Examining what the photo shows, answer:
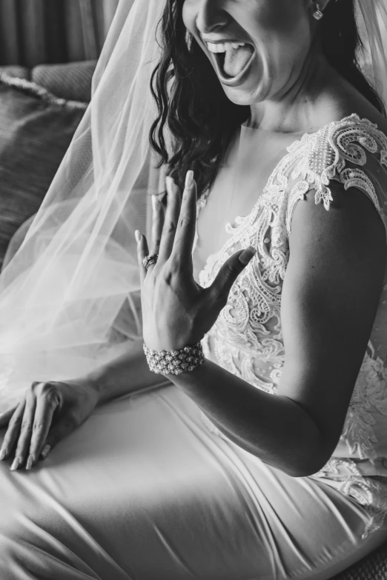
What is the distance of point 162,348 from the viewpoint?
0.67 metres

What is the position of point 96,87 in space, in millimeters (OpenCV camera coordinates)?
(-175, -364, 1086)

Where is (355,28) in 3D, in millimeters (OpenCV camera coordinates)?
(233, -376, 872)

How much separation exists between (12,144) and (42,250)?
1.78ft

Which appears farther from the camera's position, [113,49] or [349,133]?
[113,49]

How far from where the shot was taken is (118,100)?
1051 mm

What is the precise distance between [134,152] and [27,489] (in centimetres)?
58

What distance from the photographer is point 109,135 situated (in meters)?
1.07

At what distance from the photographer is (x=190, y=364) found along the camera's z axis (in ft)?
2.20

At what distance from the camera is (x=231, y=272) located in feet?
2.15

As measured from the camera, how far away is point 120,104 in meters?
1.05

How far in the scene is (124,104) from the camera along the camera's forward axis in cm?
105

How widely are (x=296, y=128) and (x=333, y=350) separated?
369 mm

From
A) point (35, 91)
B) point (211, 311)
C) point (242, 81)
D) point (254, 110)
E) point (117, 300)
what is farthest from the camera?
point (35, 91)

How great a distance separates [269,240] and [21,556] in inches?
20.9

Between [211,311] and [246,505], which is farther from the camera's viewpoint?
[246,505]

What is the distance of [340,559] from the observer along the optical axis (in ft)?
2.93

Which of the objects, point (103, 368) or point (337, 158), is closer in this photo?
point (337, 158)

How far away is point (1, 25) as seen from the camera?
1796mm

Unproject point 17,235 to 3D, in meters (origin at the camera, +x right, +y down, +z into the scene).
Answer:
(-0.43, -0.13, 1.49)

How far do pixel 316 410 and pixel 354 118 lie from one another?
37 cm

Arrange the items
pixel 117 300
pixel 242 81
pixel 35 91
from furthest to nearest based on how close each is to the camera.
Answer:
pixel 35 91, pixel 117 300, pixel 242 81

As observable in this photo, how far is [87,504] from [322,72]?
69 cm
